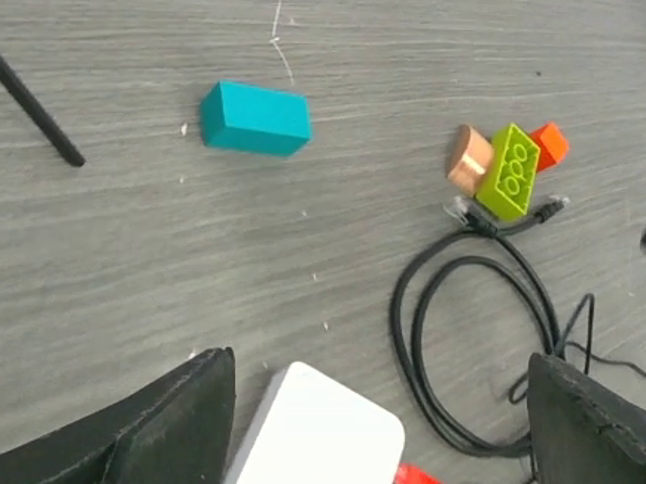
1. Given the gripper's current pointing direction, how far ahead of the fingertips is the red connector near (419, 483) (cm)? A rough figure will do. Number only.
5
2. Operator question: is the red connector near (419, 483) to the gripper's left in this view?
no
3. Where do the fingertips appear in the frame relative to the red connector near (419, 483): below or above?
above
